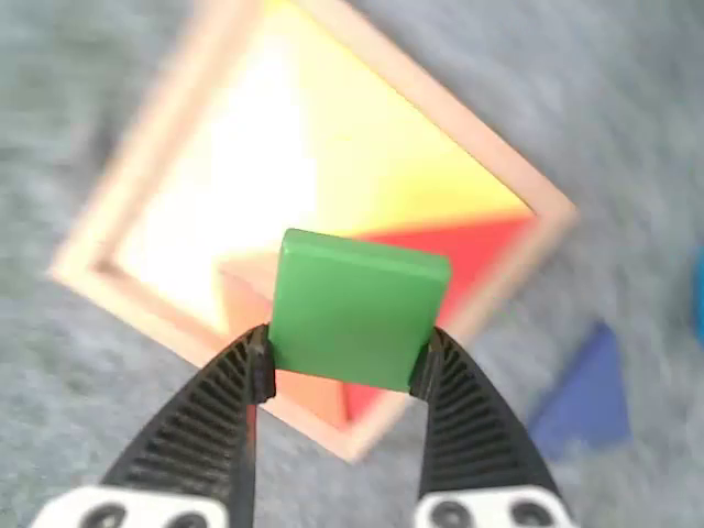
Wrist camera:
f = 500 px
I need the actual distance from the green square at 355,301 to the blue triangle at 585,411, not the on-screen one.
roughly 0.121 metres
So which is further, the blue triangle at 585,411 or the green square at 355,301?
the blue triangle
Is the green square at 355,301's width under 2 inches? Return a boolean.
true
